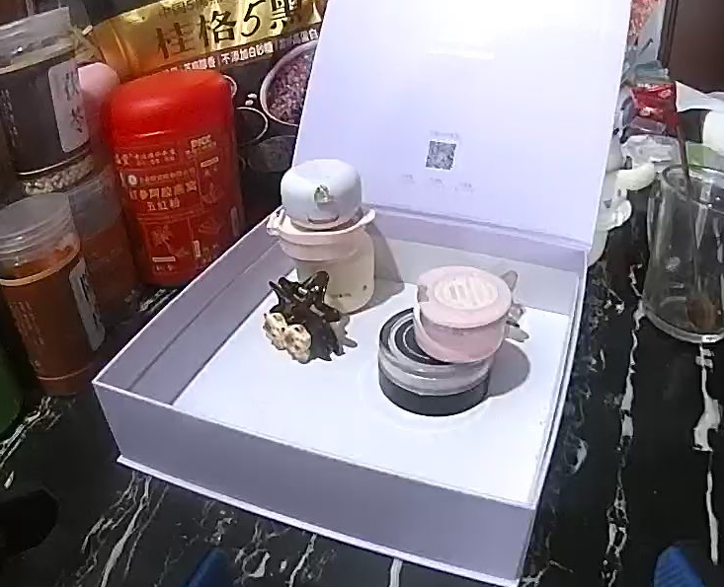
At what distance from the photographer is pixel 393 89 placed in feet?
1.384

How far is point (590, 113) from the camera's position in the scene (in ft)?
1.232

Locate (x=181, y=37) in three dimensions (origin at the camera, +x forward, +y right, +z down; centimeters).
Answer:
(45.7, -15.3, -21.4)

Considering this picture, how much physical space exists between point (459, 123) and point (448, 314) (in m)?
0.164

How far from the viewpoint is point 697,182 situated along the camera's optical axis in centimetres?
38.5

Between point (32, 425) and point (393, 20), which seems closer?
point (32, 425)

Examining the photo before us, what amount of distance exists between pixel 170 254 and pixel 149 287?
43 millimetres

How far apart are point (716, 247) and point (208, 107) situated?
358mm

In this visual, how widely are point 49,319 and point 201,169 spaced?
6.00 inches

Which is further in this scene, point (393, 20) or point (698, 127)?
point (698, 127)

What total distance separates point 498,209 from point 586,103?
96 mm

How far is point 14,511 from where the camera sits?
0.125 metres

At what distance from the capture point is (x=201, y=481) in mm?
294

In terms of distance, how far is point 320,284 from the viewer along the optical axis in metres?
0.378

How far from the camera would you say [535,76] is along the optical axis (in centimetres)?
38.7

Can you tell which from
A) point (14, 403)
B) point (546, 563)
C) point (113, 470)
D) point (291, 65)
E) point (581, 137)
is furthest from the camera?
point (291, 65)

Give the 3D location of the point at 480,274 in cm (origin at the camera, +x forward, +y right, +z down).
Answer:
(33.7, 6.6, -1.1)

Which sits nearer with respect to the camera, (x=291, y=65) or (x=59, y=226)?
(x=59, y=226)

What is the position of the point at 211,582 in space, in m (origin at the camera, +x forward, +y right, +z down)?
(0.096, -0.028, 0.050)

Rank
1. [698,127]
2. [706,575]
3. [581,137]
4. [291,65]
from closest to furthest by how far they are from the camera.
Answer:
[706,575], [581,137], [291,65], [698,127]

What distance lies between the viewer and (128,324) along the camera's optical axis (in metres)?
0.432

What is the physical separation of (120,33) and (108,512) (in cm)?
37.6

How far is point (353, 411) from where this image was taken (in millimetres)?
342
